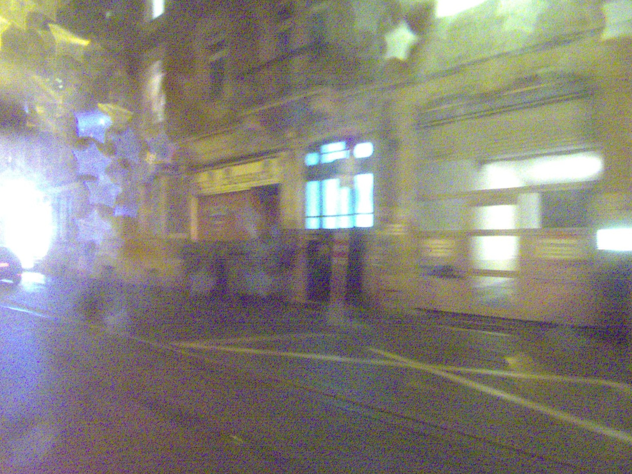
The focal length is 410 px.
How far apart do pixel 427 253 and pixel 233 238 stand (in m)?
5.37

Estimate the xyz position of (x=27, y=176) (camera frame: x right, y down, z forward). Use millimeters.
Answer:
(-15568, -3177, 21179)

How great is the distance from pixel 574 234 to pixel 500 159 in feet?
5.33

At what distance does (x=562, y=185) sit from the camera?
673 cm

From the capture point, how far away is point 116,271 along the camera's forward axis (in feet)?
48.0

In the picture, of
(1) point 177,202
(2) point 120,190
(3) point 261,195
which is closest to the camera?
(3) point 261,195

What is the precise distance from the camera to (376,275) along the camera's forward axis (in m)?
8.30

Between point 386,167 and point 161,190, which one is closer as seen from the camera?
point 386,167

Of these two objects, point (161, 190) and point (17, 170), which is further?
point (17, 170)

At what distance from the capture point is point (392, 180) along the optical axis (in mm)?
8255

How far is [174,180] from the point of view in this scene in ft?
41.7

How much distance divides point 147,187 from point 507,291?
1151cm

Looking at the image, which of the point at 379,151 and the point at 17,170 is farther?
the point at 17,170

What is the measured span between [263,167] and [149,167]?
5439 mm

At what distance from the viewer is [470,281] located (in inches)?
298

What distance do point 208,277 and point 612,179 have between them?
807 centimetres

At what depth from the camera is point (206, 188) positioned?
38.3 ft

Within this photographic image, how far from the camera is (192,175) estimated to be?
12.1 metres

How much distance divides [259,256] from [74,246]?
39.5 ft

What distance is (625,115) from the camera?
20.1 feet

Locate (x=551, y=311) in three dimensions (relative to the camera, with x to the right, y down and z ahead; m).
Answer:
(3.68, 1.13, 6.80)

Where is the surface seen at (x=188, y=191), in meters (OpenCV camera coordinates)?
(-3.88, -1.34, 12.32)

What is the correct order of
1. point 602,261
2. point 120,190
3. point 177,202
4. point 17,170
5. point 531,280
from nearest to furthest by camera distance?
point 602,261 < point 531,280 < point 177,202 < point 120,190 < point 17,170
